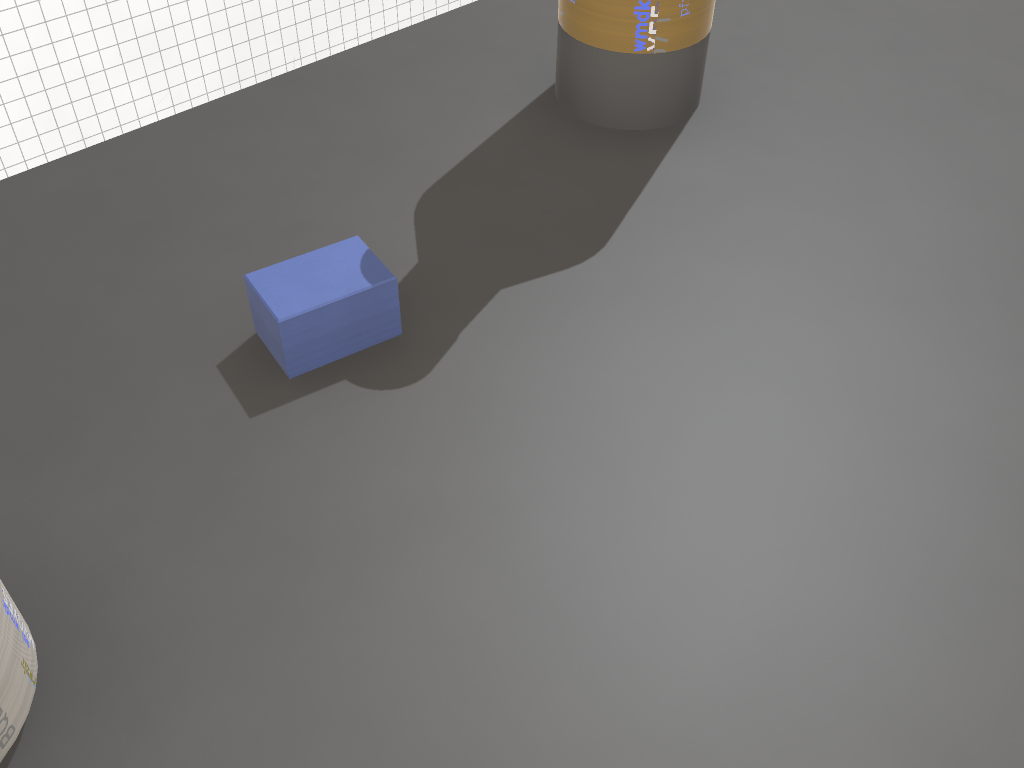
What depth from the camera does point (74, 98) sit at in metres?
0.670

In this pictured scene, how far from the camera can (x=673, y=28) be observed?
18.21 inches

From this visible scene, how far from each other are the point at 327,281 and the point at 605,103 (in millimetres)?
198

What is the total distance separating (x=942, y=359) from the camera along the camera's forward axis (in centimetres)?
37.5

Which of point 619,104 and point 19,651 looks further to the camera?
point 619,104

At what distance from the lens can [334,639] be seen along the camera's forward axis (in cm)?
28.7

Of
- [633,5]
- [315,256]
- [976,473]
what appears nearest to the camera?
[976,473]

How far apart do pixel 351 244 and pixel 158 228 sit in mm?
108

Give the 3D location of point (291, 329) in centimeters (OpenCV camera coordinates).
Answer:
(-7.7, -1.9, 35.0)

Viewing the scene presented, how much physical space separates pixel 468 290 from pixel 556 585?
0.145 meters

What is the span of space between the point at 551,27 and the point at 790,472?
34.9 cm

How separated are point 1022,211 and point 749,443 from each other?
205 mm

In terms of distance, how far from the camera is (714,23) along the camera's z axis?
1.922ft

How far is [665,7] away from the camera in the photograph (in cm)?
45.4

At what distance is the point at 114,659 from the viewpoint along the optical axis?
28.1 centimetres

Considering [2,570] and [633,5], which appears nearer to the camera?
[2,570]

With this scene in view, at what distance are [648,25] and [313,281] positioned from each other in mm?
210

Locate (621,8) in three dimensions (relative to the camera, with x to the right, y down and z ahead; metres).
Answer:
(0.050, -0.171, 0.455)

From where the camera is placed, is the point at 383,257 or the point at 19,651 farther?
the point at 383,257

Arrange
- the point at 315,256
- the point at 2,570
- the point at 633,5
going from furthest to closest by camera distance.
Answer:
the point at 633,5
the point at 315,256
the point at 2,570

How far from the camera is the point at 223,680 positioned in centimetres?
27.7

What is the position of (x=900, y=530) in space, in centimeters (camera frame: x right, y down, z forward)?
(12.4, 4.7, 31.7)

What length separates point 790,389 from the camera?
1.191 feet
